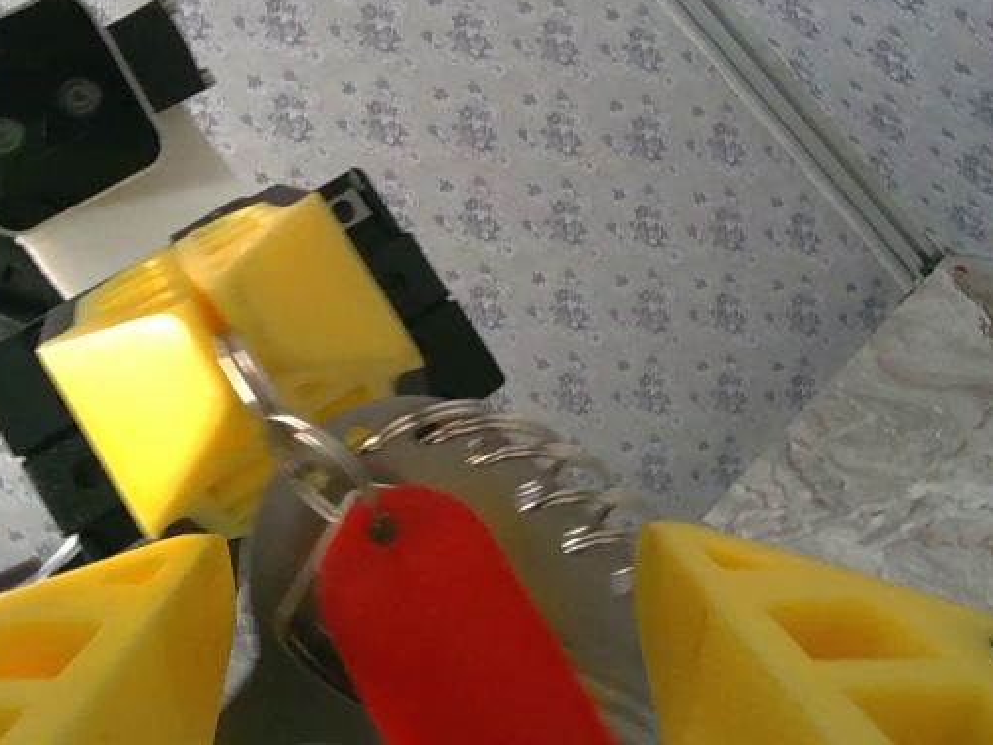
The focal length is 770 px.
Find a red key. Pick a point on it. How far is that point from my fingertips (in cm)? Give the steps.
Where the fingertips would meet: at (431, 563), depth ≈ 9.3 cm
Red key: at (451, 627), depth ≈ 9.0 cm
Forward = object depth − fingertip depth = 9.0 − 9.3 = -0.3 cm
Right of the fingertips ≈ 0.2 cm
Down from the fingertips ≈ 0.6 cm
Distance = √(forward² + right² + down²) = √((-0.3)² + 0.2² + 0.6²) = 0.7 cm
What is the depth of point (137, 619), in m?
0.070
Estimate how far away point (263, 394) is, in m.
0.100
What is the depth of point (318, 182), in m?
0.726
